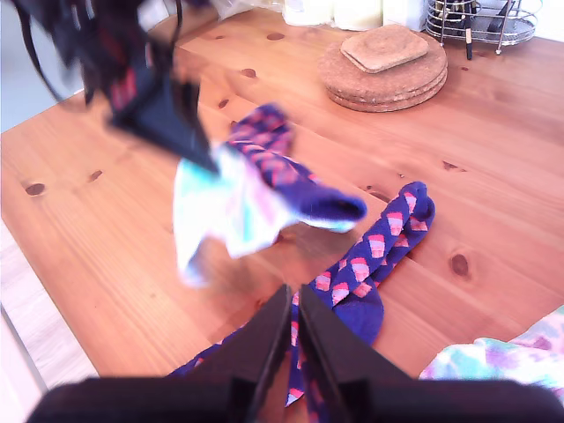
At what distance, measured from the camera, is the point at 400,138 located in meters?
0.51

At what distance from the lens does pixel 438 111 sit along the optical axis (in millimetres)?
533

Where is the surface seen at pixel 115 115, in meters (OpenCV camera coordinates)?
(-0.118, -0.068, 0.275)

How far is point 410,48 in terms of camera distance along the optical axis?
55.9 centimetres

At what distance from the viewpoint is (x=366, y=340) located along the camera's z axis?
325mm

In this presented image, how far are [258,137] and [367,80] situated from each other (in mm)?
170

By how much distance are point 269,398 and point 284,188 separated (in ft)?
0.89

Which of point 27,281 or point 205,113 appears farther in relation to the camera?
point 205,113

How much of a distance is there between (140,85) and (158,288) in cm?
21.6

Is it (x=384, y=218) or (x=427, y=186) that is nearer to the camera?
(x=384, y=218)

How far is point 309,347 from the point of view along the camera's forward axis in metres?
0.10

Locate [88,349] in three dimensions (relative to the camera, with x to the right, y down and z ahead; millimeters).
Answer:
(-186, 126, 373)

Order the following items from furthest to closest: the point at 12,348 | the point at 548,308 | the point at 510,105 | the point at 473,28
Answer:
the point at 473,28 → the point at 510,105 → the point at 12,348 → the point at 548,308

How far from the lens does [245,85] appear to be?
65.4 centimetres

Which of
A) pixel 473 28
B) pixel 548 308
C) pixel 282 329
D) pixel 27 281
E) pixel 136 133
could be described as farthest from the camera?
pixel 473 28

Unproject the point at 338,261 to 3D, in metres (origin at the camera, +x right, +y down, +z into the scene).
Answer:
(0.049, 0.046, 0.384)

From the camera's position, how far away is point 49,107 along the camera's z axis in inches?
27.64

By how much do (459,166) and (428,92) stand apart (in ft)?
0.47

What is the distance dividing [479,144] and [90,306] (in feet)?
1.54

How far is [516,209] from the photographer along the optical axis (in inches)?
16.01

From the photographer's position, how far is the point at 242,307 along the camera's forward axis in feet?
1.24

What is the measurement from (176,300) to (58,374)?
0.390ft
